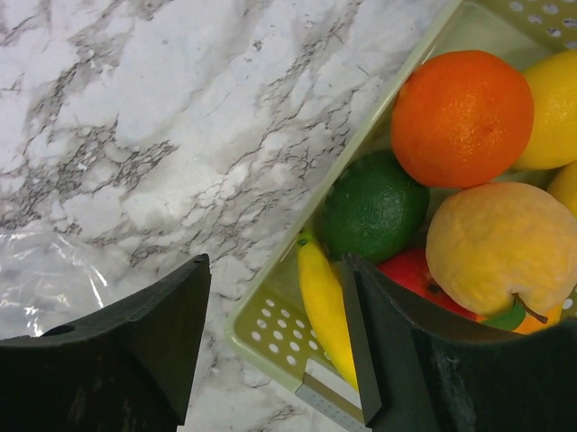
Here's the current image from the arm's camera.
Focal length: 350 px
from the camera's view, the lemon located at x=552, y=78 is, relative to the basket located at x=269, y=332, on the right.
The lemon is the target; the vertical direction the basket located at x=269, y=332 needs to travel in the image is up.
